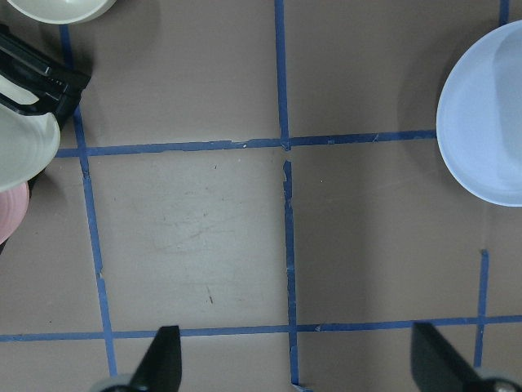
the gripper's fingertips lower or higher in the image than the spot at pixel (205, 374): Higher
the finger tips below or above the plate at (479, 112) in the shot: Below
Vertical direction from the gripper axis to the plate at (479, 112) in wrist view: Up
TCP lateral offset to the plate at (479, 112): 231 mm to the right
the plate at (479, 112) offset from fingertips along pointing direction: 286 mm
